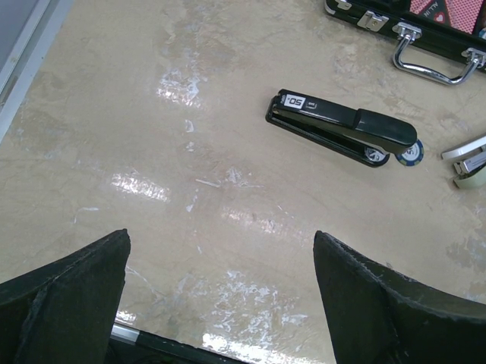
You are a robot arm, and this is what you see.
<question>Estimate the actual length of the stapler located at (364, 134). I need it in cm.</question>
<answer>It's about 14.3 centimetres long.</answer>
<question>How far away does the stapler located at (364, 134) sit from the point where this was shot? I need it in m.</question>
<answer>0.319 metres, roughly.</answer>
